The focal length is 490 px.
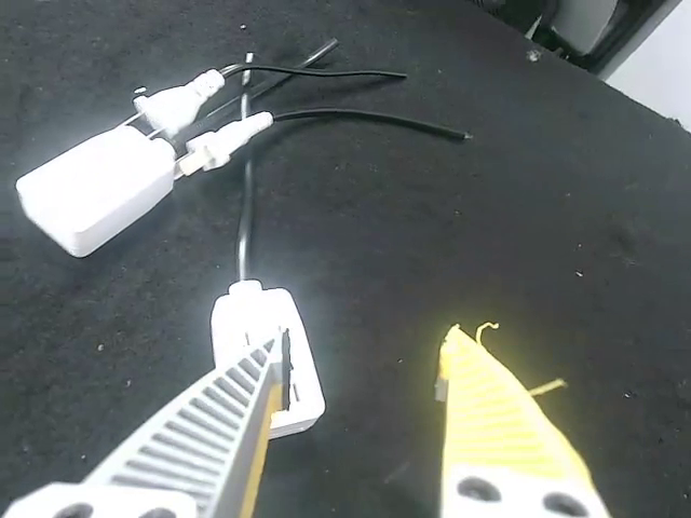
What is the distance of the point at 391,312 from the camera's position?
21.7 centimetres

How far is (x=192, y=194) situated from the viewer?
0.215m

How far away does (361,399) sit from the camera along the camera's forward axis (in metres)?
0.194

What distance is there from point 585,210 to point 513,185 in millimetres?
50

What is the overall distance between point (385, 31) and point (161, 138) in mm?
171

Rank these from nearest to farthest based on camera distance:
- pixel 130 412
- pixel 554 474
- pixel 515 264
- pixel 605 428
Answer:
1. pixel 554 474
2. pixel 130 412
3. pixel 605 428
4. pixel 515 264

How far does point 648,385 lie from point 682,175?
0.182 m

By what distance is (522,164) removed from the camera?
11.60 inches

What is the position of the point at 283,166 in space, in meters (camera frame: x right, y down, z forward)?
(-0.024, -0.042, 0.237)

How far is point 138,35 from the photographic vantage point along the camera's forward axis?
25.1 cm

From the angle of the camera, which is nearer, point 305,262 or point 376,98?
point 305,262

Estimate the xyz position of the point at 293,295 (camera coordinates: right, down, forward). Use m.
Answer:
(-0.017, 0.018, 0.207)

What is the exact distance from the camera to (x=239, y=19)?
0.277 m

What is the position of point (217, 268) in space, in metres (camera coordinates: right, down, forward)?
(-0.048, 0.006, 0.202)

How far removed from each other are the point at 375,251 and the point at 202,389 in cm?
14.3

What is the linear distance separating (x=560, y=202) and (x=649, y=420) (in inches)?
4.90

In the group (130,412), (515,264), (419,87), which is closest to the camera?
(130,412)

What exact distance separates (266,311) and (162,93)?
0.377 feet

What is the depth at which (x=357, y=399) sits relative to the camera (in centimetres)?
19.4

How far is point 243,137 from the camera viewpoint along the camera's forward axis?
0.222 metres

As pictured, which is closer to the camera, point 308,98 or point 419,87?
point 308,98

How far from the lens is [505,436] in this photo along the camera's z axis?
86 mm
